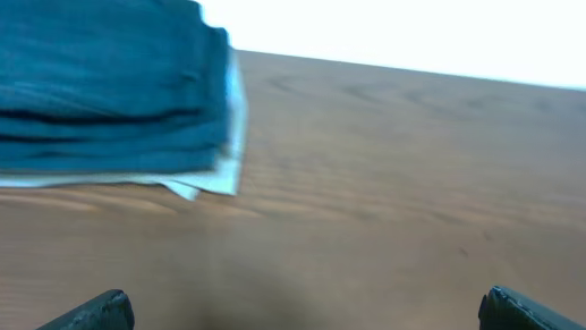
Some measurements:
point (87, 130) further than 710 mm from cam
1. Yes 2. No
2.
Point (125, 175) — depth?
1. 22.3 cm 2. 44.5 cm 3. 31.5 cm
3.
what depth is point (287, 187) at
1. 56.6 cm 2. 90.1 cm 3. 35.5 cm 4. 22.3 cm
3.
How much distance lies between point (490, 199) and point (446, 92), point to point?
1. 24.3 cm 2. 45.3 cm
1.
